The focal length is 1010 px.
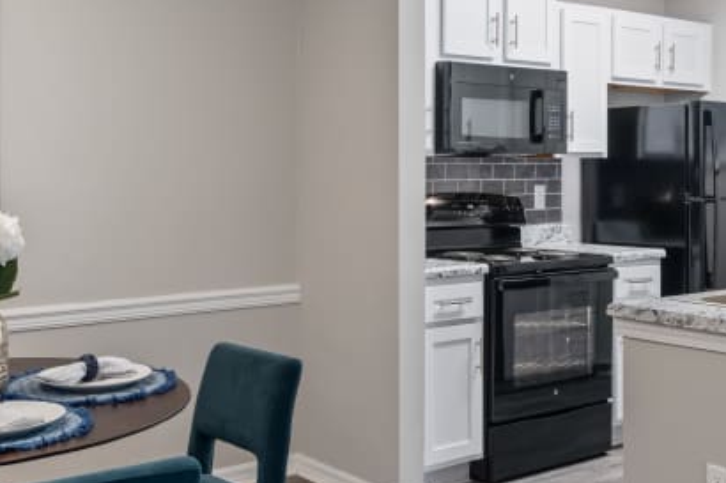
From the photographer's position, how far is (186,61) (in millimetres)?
4075

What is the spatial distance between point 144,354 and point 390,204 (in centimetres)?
113

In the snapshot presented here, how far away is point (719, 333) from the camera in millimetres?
2664

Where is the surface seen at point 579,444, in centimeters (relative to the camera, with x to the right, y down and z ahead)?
(98, 91, 458)

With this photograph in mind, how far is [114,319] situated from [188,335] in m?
0.33

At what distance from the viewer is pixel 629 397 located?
298 cm

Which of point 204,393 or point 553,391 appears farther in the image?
point 553,391

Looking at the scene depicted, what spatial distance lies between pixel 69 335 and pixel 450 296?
1.48 meters

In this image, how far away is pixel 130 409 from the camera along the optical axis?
2.35 m

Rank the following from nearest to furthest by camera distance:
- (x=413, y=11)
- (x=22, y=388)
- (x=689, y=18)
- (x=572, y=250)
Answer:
(x=22, y=388), (x=413, y=11), (x=572, y=250), (x=689, y=18)

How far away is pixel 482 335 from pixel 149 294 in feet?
4.48

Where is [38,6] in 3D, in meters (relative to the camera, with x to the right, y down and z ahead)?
(-1.19, -0.86, 3.70)

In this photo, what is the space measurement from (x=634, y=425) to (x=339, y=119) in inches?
72.1

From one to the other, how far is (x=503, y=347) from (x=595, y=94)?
62.8 inches

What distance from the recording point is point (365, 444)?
4.11 metres

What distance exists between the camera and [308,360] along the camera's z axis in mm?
4445

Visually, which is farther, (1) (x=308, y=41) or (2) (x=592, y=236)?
(2) (x=592, y=236)

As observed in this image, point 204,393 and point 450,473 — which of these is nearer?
point 204,393

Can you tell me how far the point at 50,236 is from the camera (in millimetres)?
3790

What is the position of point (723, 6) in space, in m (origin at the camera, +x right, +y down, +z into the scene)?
(2.08, -1.36, 5.70)

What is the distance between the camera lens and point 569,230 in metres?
5.34

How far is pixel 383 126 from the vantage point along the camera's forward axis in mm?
3926

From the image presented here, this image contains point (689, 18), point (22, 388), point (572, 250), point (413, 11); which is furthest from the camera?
point (689, 18)
